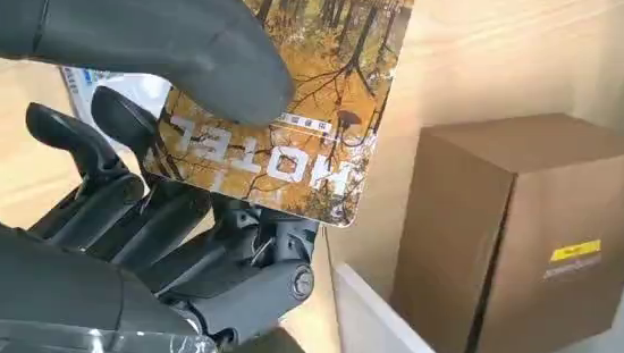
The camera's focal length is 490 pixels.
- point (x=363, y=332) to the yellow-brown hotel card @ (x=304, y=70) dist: 16.8 inches
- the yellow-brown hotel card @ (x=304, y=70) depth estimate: 5.0 inches
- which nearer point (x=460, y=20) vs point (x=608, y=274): point (x=460, y=20)
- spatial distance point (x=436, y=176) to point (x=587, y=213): 5.6 inches
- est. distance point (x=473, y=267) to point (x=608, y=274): 7.2 inches
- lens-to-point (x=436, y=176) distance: 19.7 inches
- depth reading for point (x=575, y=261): 19.8 inches
